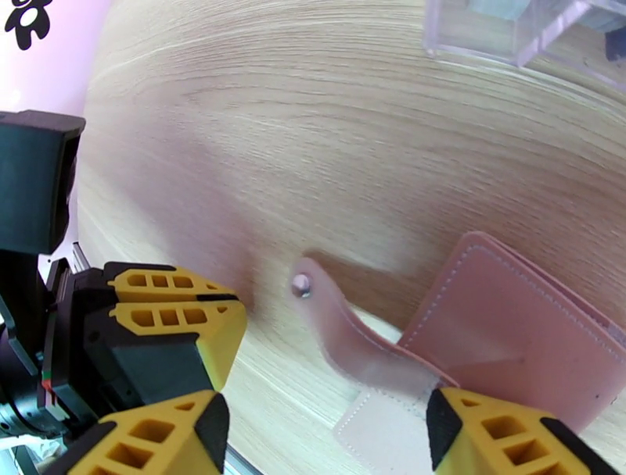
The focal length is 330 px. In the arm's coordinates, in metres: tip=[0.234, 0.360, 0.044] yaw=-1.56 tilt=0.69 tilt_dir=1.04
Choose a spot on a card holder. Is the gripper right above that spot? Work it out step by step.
Card holder: at (498, 329)
Spot straight below the gripper: (358, 386)
Error right in the image ≈ 0.041 m
Error up in the image ≈ 0.024 m
Image right, in the arm's axes = (cos(yaw), sin(yaw)) = (cos(-1.56), sin(-1.56)) = (0.011, -1.000)
Image up, in the arm's axes = (-sin(yaw), cos(yaw)) = (1.000, 0.011)
Move = error right × image right + error up × image up = 0.041 × (0.011, -1.000) + 0.024 × (1.000, 0.011) = (0.024, -0.041) m
Goal = tip + move = (0.234, 0.360) + (0.024, -0.041) = (0.258, 0.319) m
Length of the move = √(0.024² + (-0.041)²) = 0.048 m
Lined up (within 0.02 m)? 0.048 ≥ 0.02, so no
